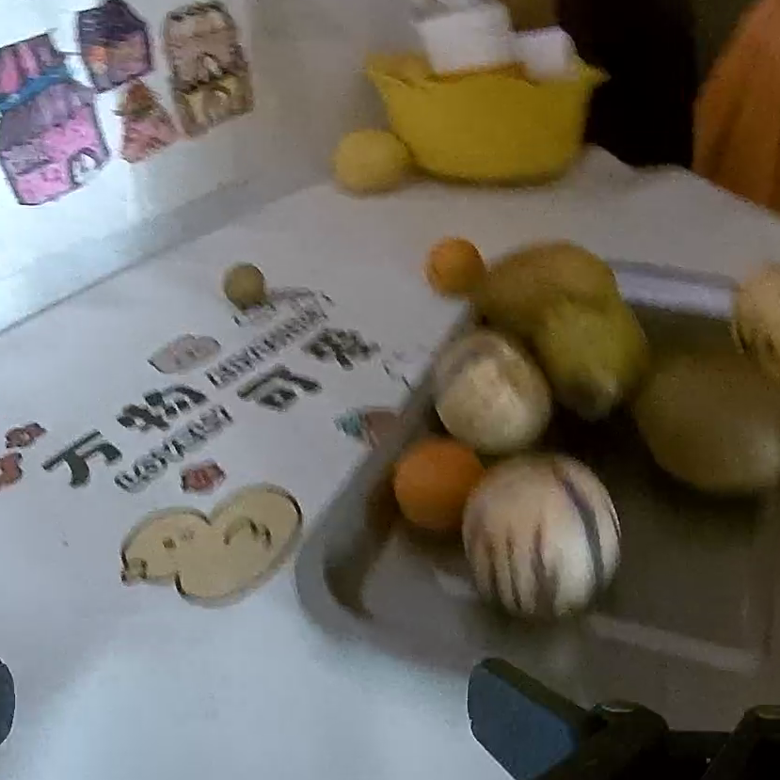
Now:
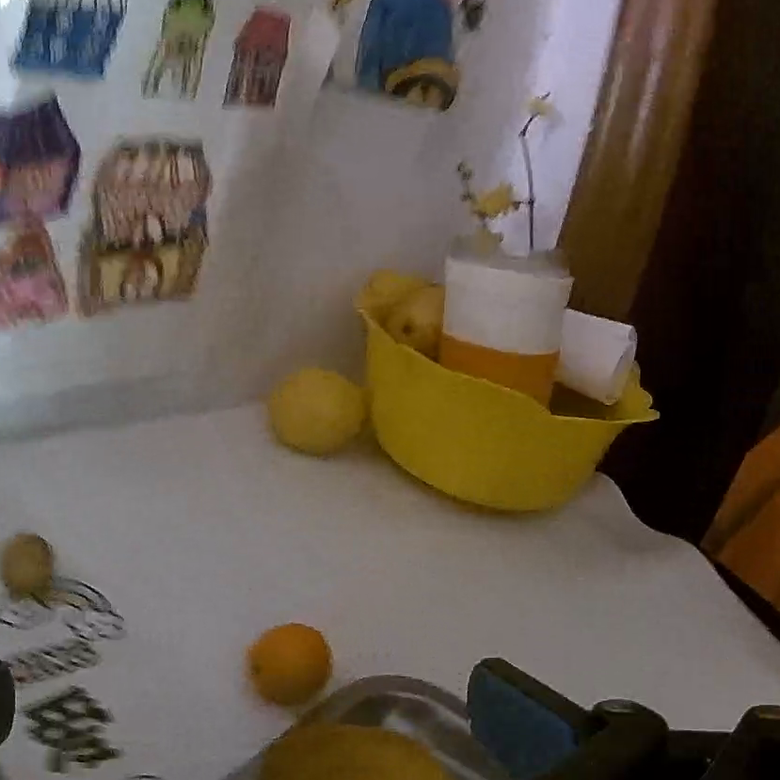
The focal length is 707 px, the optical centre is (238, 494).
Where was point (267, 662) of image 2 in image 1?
[442, 267]
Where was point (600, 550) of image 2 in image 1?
[614, 184]
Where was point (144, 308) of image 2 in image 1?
[226, 122]
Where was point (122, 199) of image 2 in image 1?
[185, 51]
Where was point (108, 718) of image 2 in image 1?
[356, 332]
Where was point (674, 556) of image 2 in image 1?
[671, 173]
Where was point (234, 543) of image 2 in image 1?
[368, 241]
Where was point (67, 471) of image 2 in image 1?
[223, 248]
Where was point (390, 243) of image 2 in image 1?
[365, 35]
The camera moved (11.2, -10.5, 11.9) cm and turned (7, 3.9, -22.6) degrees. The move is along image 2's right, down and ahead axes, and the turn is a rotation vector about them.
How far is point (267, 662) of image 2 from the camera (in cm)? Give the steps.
Match in image 1: (442, 267)
Lens distortion: too large to triangulate
Depth by eye ≈ 28.3 cm
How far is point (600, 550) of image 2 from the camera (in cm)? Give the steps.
Match in image 1: (614, 184)
Lens distortion: too large to triangulate
Depth by eye ≈ 43.2 cm
